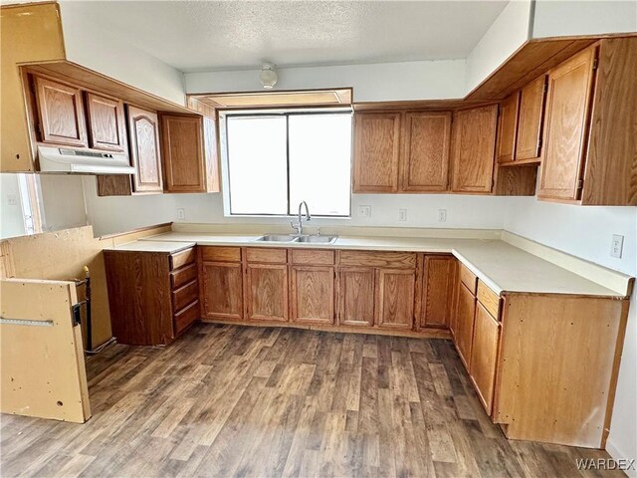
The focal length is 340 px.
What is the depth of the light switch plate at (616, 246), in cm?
182.6
